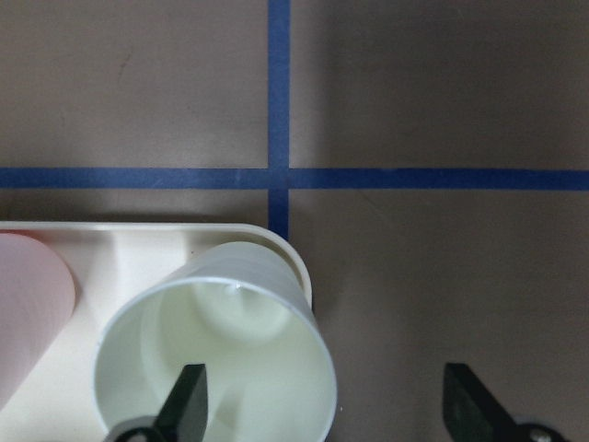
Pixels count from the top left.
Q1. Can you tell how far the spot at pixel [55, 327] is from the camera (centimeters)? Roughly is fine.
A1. 19 centimeters from the camera.

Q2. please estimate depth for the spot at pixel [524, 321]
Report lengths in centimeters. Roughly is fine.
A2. I'd estimate 22 centimeters.

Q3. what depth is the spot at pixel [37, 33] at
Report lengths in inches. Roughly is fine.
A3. Its depth is about 7 inches.

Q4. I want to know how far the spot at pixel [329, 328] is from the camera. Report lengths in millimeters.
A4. Approximately 222 millimeters.

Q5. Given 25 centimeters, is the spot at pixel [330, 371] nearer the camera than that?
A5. yes

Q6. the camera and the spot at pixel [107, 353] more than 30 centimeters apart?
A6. no

